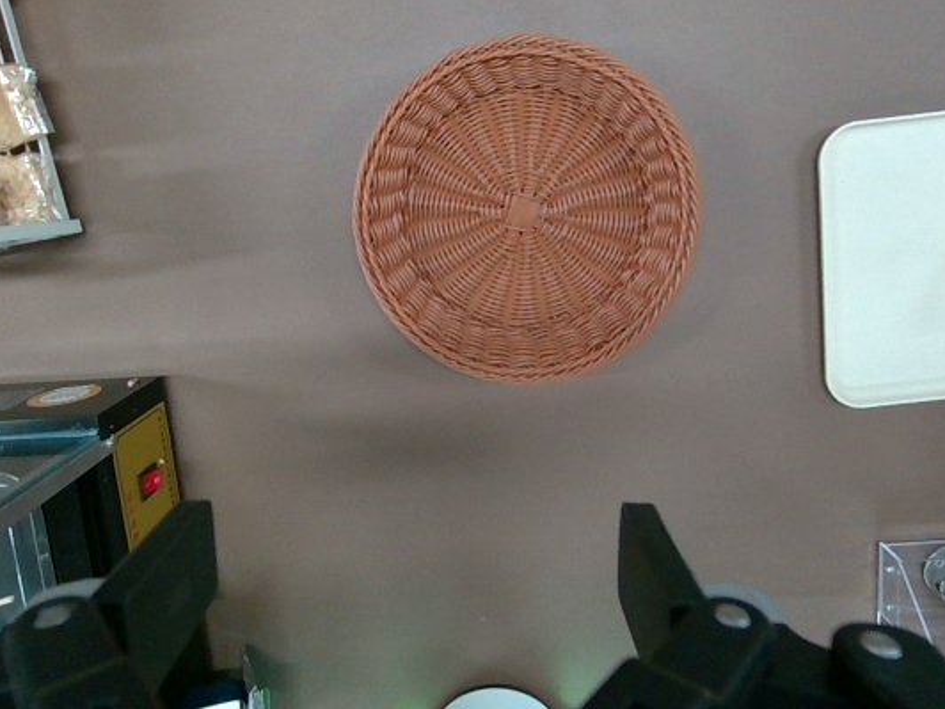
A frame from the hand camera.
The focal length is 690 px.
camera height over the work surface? 64.2 cm
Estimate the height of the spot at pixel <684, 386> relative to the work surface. 0.0 cm
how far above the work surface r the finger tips 49.0 cm
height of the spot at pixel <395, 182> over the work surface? 2.9 cm
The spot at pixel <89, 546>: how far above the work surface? 13.4 cm
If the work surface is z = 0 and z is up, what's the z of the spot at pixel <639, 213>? 1.7 cm
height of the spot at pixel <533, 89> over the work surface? 1.8 cm
